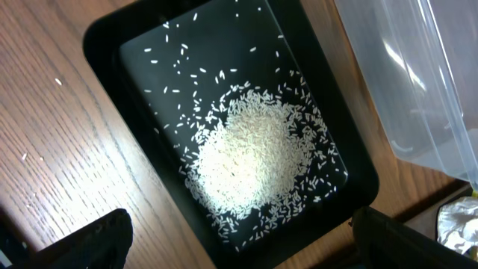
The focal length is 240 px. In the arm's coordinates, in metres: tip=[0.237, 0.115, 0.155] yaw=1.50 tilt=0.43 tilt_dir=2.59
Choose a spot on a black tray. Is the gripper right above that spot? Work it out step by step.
Black tray: pixel (112, 33)
Going straight down, the gripper lands at: (208, 155)
Error right in the picture ≈ -0.084 m
Error up in the picture ≈ 0.111 m
Picture right, in the arm's axes = (cos(yaw), sin(yaw)) = (cos(1.50), sin(1.50)) = (0.071, 0.997)
Picture up, in the arm's axes = (-sin(yaw), cos(yaw)) = (-0.997, 0.071)
Move = error right × picture right + error up × picture up = -0.084 × (0.071, 0.997) + 0.111 × (-0.997, 0.071) = (-0.117, -0.076) m
New position = tip + move = (0.237, 0.115) + (-0.117, -0.076) = (0.120, 0.039) m
Distance to move = √((-0.117)² + (-0.076)²) = 0.140 m
Lined up (within 0.02 m)? 0.140 ≥ 0.02, so no
